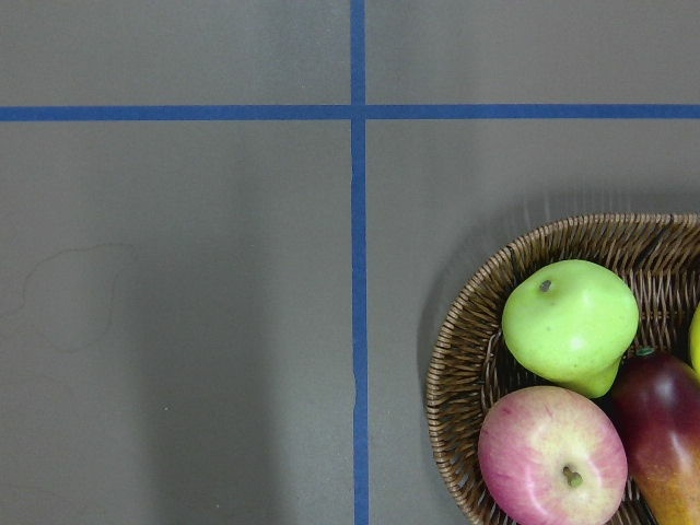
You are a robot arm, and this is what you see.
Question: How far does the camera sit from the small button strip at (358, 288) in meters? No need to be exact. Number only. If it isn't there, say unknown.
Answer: unknown

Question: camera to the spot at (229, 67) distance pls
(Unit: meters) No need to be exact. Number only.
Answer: 0.35

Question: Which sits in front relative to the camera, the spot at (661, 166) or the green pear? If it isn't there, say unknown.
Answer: green pear

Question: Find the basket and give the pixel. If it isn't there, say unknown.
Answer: (459, 362)

